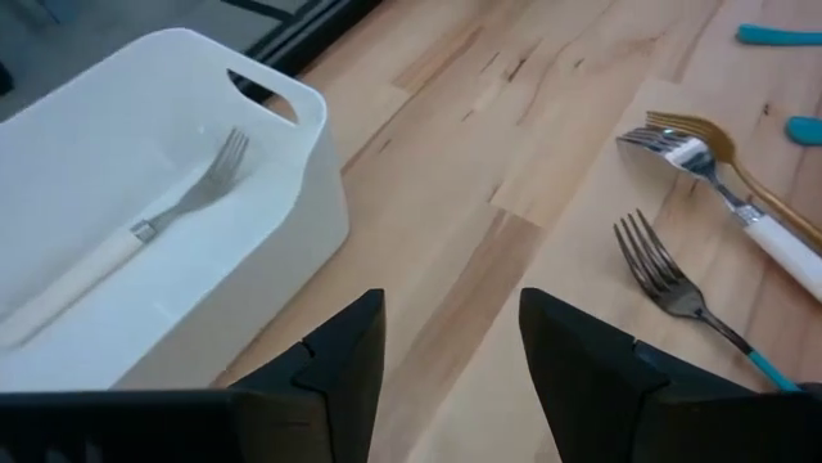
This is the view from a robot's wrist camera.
Determine whether the white bin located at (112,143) is positioned to the right of the gripper in the frame. Answer yes or no.
no
Determine whether the blue handle located at (754,34) is positioned to the right of the gripper in the frame. Answer yes or no.
yes
Let me know the depth of the white bin. (in millimeters)
Maybe 230 mm.
Tell me the along-axis distance from the gripper's tips to the blue handle located at (754,34). (in millimeters)
Around 220 mm forward.
